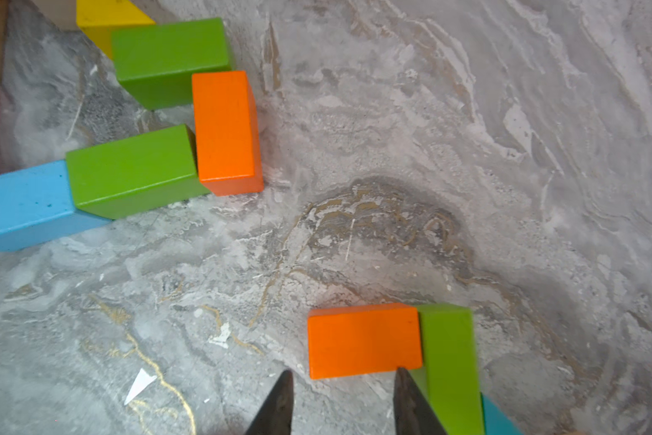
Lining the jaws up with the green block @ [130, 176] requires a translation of 0.114 meters left and 0.044 meters up.
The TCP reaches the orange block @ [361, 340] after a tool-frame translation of 0.007 meters right, 0.028 meters down and 0.044 meters forward.
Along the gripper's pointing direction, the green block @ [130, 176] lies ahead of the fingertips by 0.078 meters.
